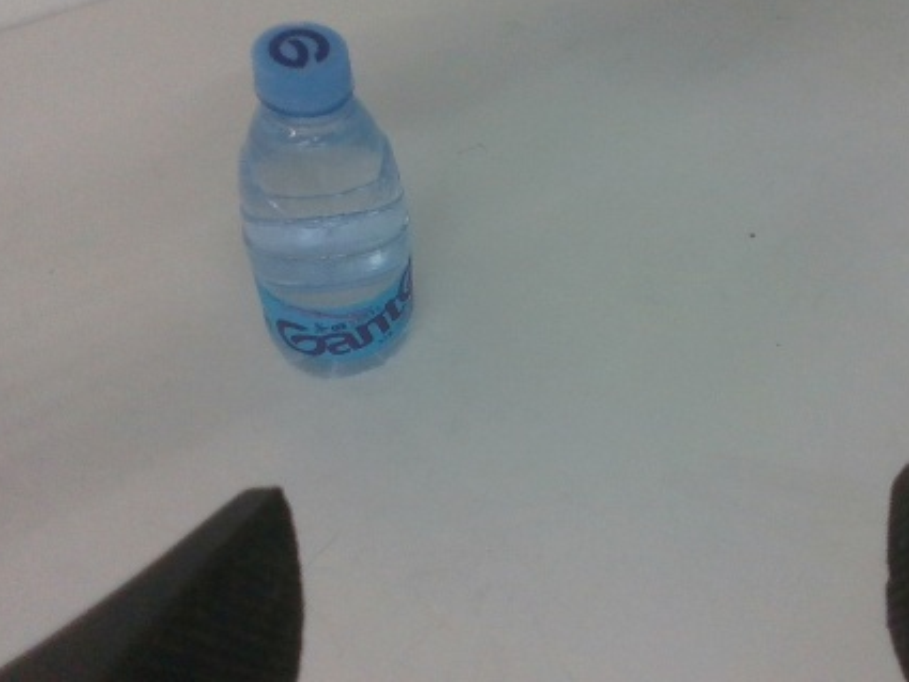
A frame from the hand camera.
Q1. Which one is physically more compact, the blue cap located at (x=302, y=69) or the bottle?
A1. blue cap

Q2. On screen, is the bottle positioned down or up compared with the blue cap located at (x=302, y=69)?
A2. down

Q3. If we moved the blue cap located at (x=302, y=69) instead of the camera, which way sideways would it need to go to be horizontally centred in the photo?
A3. right

